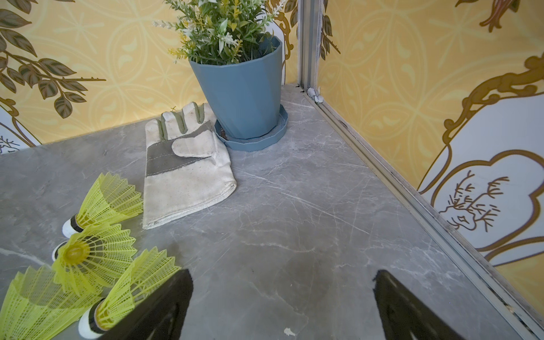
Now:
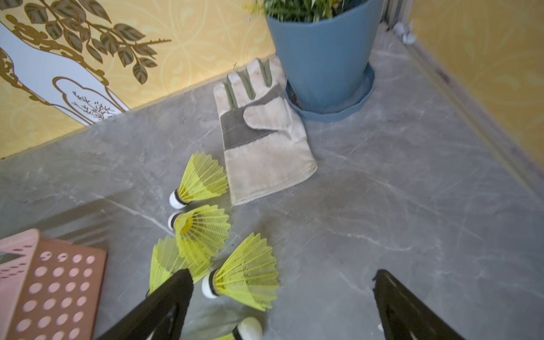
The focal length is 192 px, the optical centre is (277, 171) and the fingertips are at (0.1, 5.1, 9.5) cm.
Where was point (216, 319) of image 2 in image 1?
out of view
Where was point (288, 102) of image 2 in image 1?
[216, 134]
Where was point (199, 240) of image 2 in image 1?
[93, 271]
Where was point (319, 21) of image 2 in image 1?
[228, 65]
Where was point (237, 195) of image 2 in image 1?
[150, 217]
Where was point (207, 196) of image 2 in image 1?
[112, 218]
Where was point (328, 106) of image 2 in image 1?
[251, 138]
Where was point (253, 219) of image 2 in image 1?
[166, 242]
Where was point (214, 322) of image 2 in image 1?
out of view
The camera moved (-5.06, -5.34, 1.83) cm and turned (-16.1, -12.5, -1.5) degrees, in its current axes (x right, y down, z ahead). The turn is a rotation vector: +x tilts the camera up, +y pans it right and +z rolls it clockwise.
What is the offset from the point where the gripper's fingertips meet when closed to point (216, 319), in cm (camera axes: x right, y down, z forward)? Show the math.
Same point in image 1: out of view, so can't triangulate
Depth by eye: about 21.3 cm
Right of the camera: about -6.9 cm
Down from the camera: about 15.4 cm
Offset = (right, down, depth) - fingertips = (-6.9, 15.4, 21.3) - (0.1, 5.1, 9.5) = (-7.0, 10.3, 11.8) cm
Between the fingers? no
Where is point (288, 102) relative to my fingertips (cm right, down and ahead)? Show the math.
Same point in image 1: (216, 134)
Lens distortion: small
Without the rotation = (216, 134) rotated by (16.1, 12.5, 1.5) degrees = (258, 75)
Shift in x = 258 - 288 = -30 px
Pixels from centre = 258 - 277 = -19 px
Depth = (focal length * move right - pixels from centre * move ahead) / shift = (192 * (-5.06) - (-19) * 1.83) / (-30) = (-971.52 - (-34.77)) / (-30) = -936.75 / (-30) = 31.2 cm
Right of the camera: about 1.8 cm
Down from the camera: about -10.5 cm
Offset = (right, down, depth) - fingertips = (1.8, -10.5, 31.2) - (0.1, 5.1, 9.5) = (1.7, -15.6, 21.7) cm
Between the fingers? no
